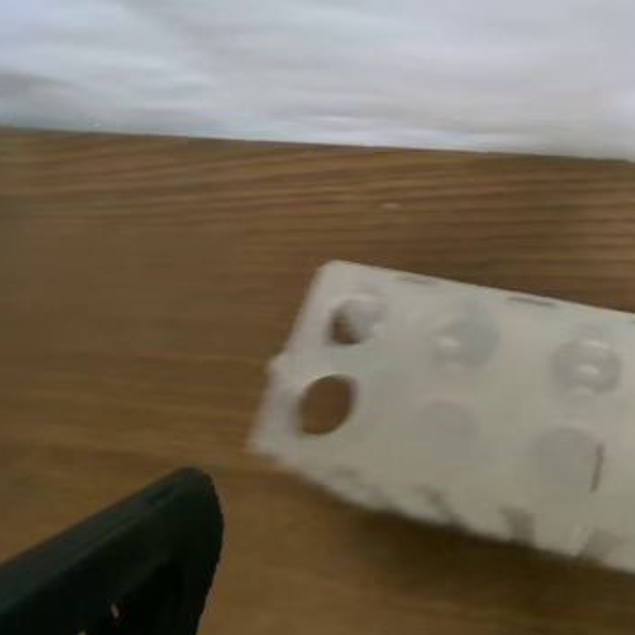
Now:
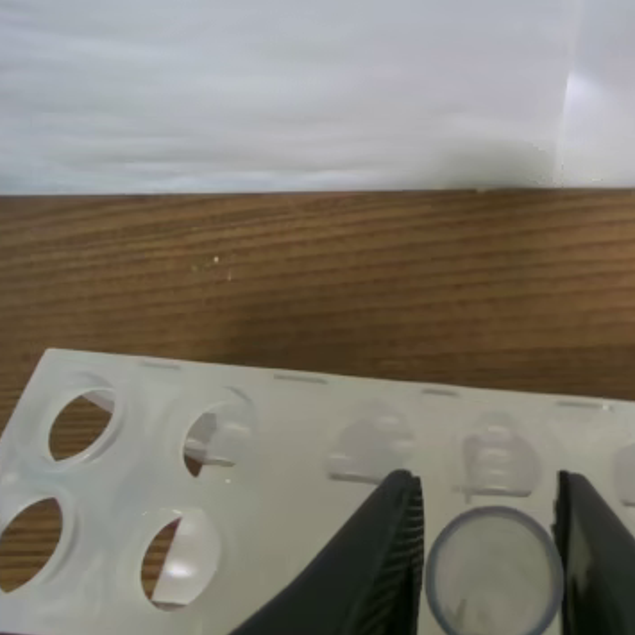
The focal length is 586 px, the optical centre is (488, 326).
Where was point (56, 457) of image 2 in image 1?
[339, 343]
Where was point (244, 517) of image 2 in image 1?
[487, 404]
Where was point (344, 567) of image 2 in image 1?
on the gripper
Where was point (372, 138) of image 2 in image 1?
[542, 106]
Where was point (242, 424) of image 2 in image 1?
[484, 333]
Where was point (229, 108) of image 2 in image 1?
[422, 71]
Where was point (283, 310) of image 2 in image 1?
[449, 255]
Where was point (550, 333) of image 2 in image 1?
out of view
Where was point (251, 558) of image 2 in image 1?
[494, 436]
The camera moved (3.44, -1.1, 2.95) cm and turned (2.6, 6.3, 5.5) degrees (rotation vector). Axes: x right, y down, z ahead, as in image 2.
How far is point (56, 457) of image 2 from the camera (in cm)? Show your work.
In image 1: (339, 343)
Lens distortion: small
Without the rotation = (339, 343) rotated by (-2.6, -6.3, -5.5) degrees = (271, 389)
Parallax in x = 271 - 56 = 215 px
Pixels from centre = 271 - 488 = -217 px
Depth = (focal length · move right - pixels from centre · move ahead) / parallax = (586 · 3.44 - (-217) · 2.95) / 215 = (2015.84 - (-640.15)) / 215 = 2655.99 / 215 = 12.4 cm
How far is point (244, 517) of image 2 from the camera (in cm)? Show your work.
In image 1: (487, 404)
Lens distortion: small
Without the rotation = (487, 404) rotated by (-2.6, -6.3, -5.5) degrees = (431, 435)
Parallax in x = 431 - 244 = 187 px
Pixels from centre = 431 - 488 = -57 px
Depth = (focal length · move right - pixels from centre · move ahead) / parallax = (586 · 3.44 - (-57) · 2.95) / 187 = (2015.84 - (-168.15)) / 187 = 2183.99 / 187 = 11.7 cm
